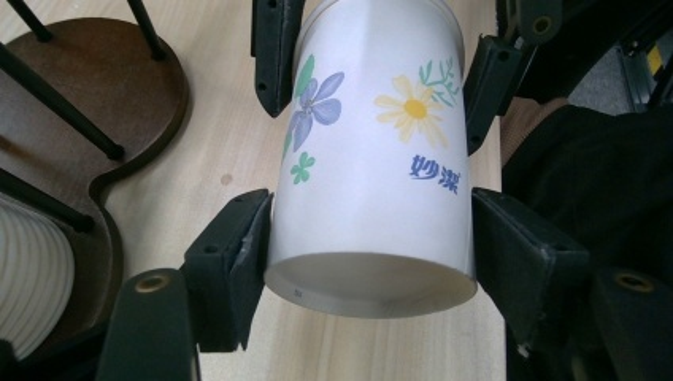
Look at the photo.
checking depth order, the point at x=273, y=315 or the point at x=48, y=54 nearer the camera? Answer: That would be the point at x=273, y=315.
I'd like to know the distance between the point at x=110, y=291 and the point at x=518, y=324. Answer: About 15.8cm apart.
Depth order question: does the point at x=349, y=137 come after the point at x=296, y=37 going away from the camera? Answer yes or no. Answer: No.
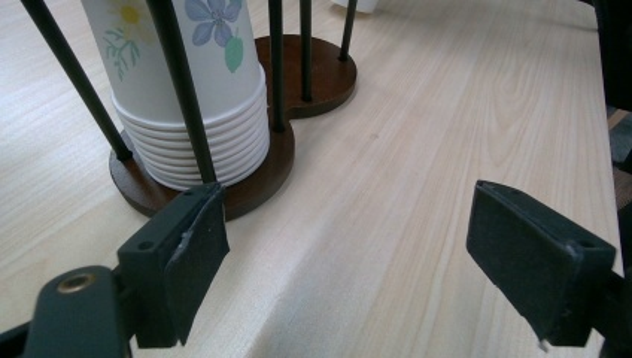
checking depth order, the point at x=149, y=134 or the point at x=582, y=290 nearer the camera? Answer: That would be the point at x=582, y=290.
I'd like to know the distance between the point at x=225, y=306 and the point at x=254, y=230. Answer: About 4.1cm apart.
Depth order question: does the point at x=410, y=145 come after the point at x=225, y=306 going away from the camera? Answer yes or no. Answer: Yes.
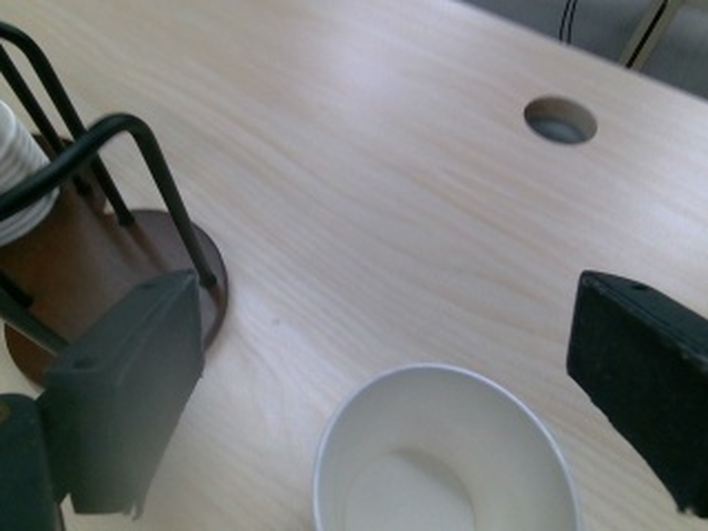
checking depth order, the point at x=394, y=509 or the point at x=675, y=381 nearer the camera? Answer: That would be the point at x=675, y=381.
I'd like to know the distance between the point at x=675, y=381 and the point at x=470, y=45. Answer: About 34.7cm apart.
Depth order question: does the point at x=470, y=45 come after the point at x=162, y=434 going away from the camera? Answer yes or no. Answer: Yes.
